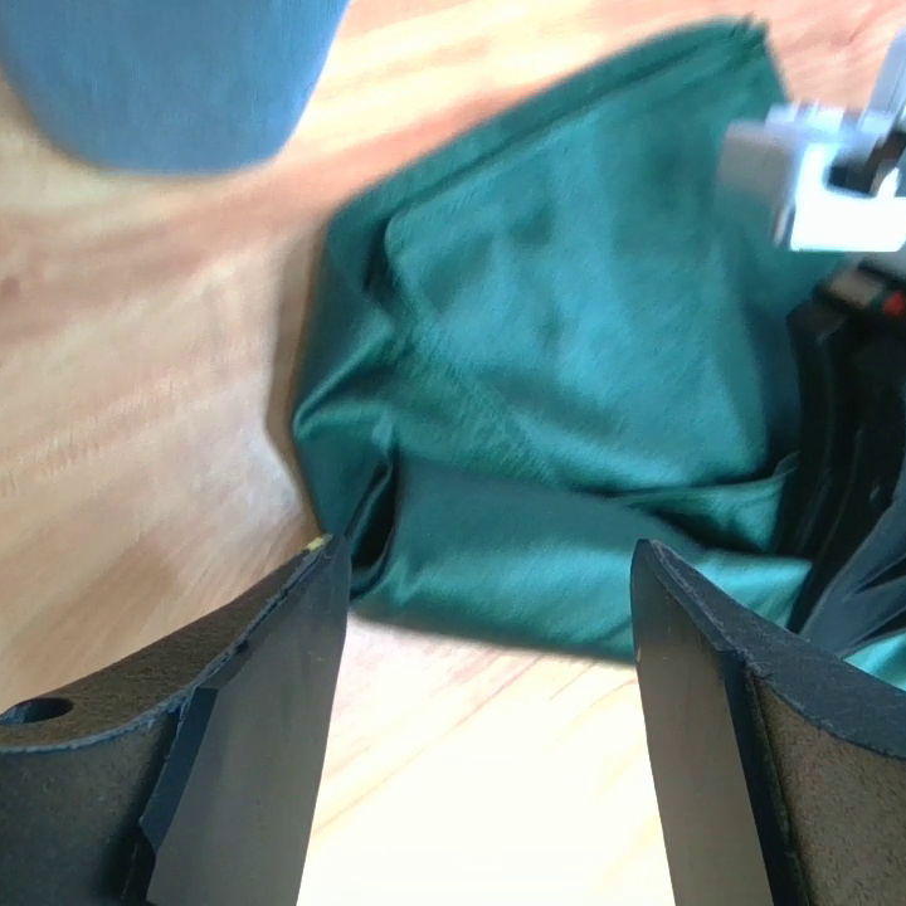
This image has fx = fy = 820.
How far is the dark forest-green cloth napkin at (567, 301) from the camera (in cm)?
26.4
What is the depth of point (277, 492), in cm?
20.7
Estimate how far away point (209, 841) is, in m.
0.078
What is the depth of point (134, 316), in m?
0.192
